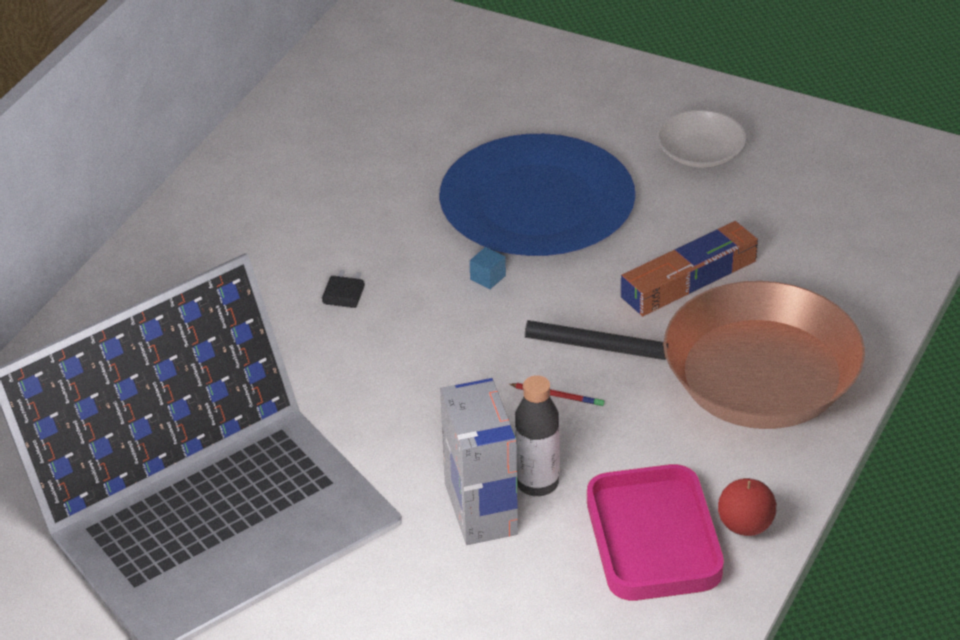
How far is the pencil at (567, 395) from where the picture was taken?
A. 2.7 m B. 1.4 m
A. 2.7 m
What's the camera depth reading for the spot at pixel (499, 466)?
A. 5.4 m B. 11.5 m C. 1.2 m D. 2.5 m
D. 2.5 m
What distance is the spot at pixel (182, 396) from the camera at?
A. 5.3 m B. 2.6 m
B. 2.6 m
